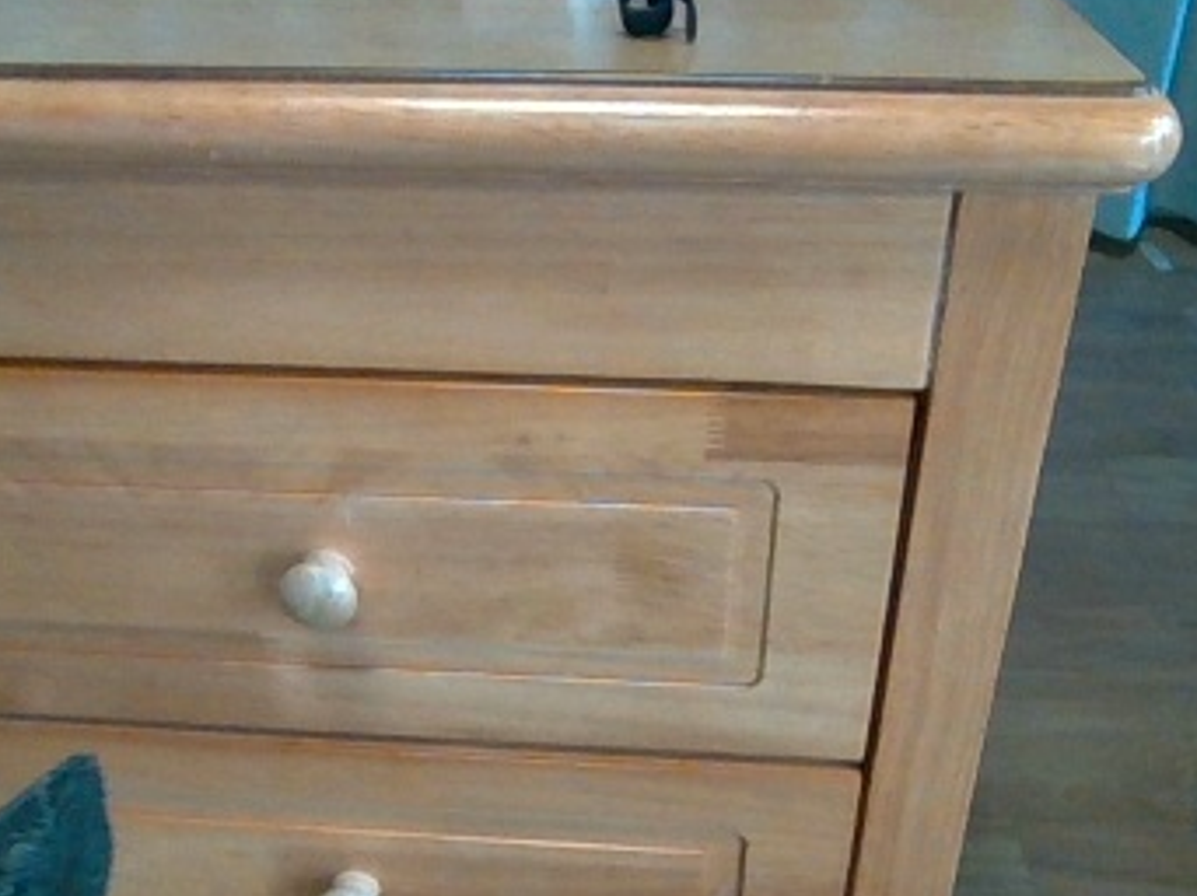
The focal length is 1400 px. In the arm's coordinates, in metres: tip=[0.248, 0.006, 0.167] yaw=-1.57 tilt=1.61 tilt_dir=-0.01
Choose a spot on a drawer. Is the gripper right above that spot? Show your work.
Drawer: at (327, 568)
Where the gripper would land: below the picture
Error right in the picture ≈ -0.079 m
Error up in the picture ≈ 0.304 m
Picture right, in the arm's axes = (cos(yaw), sin(yaw)) = (cos(-1.57), sin(-1.57)) = (0.001, -1.000)
Picture up, in the arm's axes = (-sin(yaw), cos(yaw)) = (1.000, 0.001)
Move = error right × picture right + error up × picture up = -0.079 × (0.001, -1.000) + 0.304 × (1.000, 0.001) = (0.304, 0.079) m
New position = tip + move = (0.248, 0.006) + (0.304, 0.079) = (0.552, 0.085) m
Length of the move = √(0.304² + 0.079²) = 0.314 m
Lined up (within 0.02 m)? 0.314 ≥ 0.02, so no
